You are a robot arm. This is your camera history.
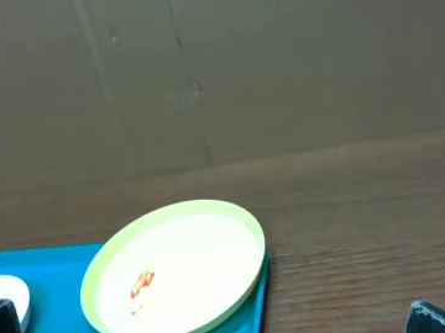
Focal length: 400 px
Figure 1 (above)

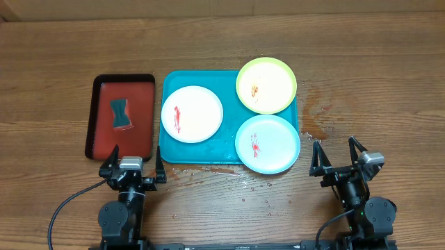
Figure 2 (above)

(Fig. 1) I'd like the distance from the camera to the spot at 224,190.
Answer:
22.1 in
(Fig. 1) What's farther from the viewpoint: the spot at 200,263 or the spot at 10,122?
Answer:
the spot at 10,122
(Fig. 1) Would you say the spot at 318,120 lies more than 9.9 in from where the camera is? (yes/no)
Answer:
yes
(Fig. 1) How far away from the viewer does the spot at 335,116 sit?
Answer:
22.9 in
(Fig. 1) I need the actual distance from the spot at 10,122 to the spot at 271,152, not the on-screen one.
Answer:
17.8 in
